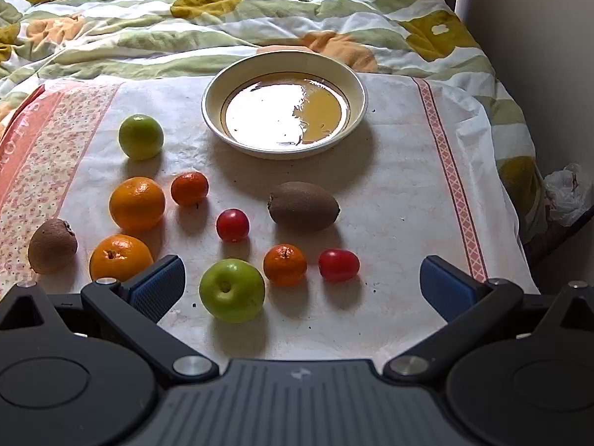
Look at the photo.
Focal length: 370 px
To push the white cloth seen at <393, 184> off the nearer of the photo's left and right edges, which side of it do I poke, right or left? Left.
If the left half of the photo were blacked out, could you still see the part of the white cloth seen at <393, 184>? Yes.
